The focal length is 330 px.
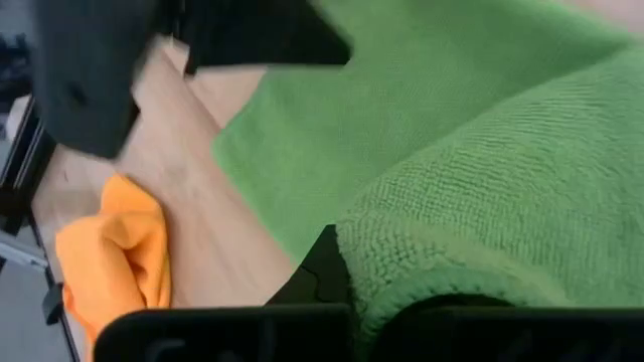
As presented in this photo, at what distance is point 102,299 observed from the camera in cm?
28.5

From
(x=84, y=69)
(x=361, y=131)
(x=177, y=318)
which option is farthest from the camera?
(x=361, y=131)

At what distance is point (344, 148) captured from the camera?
20.3 cm

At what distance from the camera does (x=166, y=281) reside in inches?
11.13

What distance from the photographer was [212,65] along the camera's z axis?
15.4 centimetres

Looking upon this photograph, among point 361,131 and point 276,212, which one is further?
point 276,212

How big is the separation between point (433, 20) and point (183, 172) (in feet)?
0.745

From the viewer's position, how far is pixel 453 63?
17.2 cm

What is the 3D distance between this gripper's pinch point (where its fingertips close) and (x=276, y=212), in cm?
12.5

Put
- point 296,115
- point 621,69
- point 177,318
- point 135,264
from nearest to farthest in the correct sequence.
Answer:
point 177,318
point 621,69
point 296,115
point 135,264

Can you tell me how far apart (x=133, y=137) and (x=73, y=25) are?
0.985 ft

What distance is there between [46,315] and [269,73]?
429 mm

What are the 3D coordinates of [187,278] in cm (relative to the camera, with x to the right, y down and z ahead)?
(-11.1, 8.1, 27.7)

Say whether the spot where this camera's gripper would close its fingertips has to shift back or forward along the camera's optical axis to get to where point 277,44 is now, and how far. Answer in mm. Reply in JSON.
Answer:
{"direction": "forward", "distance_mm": 46}

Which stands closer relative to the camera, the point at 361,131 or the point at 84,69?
the point at 84,69

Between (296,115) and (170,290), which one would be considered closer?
(296,115)

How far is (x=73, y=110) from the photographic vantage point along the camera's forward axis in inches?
3.40

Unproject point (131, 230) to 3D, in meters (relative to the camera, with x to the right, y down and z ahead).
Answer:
(-0.154, 0.040, 0.268)

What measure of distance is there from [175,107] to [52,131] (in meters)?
0.223

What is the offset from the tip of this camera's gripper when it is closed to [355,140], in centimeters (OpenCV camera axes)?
(1.3, -4.4, 9.1)

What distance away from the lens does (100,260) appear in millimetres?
265

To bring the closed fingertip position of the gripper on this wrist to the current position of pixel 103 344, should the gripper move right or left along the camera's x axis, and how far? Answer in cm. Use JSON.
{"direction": "left", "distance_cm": 3.5}

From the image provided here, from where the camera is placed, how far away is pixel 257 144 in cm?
24.0

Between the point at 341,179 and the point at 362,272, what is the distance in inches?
5.09

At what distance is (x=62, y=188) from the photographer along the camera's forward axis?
1.380ft

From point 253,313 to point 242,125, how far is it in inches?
8.94

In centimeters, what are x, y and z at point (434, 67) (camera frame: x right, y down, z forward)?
(6.4, -6.3, 17.7)
